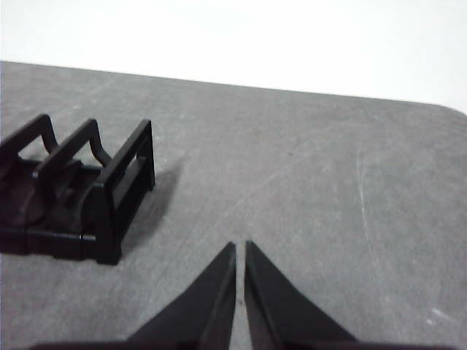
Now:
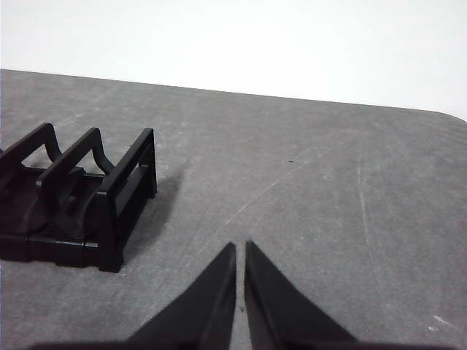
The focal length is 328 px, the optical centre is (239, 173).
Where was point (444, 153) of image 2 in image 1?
[443, 146]
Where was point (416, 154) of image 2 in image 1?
[415, 147]
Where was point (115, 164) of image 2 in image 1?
[113, 156]
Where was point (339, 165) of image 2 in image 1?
[339, 158]
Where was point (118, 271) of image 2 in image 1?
[116, 264]
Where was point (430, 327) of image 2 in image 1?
[428, 321]
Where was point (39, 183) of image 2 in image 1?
[36, 175]
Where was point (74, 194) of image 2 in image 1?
[72, 186]
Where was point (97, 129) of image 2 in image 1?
[94, 120]
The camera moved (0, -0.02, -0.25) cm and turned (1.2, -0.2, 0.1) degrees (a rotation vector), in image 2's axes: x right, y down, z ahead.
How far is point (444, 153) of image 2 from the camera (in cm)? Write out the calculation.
Same point in image 1: (443, 146)
Lens distortion: small
Corrected for the turn = (443, 146) rotated by (-1.2, 0.2, -0.1) degrees = (444, 152)
Parallax in y = 152 − 153 = -1 px, too small to triangulate
Depth by eye ≈ 53.2 cm
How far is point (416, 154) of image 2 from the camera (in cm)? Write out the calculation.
Same point in image 1: (415, 147)
Lens distortion: small
Corrected for the turn = (415, 147) rotated by (-1.2, 0.2, -0.1) degrees = (416, 154)
Parallax in x = 416 − 416 = 0 px, too small to triangulate
Depth by eye ≈ 52.0 cm
